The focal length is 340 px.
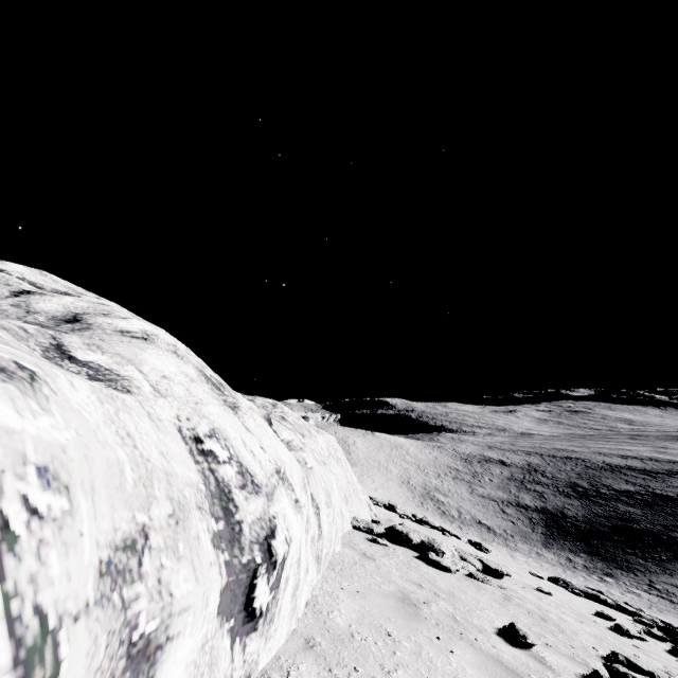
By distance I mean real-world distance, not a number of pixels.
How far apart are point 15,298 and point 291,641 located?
16.5 ft

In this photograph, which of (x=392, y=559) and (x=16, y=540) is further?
(x=392, y=559)

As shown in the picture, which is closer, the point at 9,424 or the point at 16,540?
the point at 16,540

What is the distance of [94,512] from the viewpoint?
1.77 meters

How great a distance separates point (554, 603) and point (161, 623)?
12.5 m

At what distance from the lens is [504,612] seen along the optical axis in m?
7.11

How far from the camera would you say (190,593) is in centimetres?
217

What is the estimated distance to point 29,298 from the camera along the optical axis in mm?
4117

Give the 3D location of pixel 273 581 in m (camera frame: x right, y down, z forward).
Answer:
(-0.61, 2.26, 3.16)

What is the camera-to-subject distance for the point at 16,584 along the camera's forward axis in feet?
4.07

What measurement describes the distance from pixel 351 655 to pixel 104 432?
371cm

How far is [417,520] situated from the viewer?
2016 centimetres

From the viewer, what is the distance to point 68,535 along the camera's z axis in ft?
5.04

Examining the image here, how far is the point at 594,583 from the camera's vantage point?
3897 cm

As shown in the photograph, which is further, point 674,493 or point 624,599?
point 674,493

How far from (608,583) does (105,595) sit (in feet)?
186

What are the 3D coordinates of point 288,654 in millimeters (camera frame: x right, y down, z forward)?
(-514, 3219, 3463)

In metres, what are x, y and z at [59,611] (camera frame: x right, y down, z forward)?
(-1.11, 1.09, 1.35)

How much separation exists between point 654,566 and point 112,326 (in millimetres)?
64042

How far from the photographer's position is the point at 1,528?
1.29 meters

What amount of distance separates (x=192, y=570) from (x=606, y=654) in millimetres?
8763

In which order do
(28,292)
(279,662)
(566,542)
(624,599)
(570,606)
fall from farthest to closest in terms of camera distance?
(566,542) → (624,599) → (570,606) → (28,292) → (279,662)

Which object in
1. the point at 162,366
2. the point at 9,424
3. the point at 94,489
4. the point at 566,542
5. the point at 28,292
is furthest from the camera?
the point at 566,542
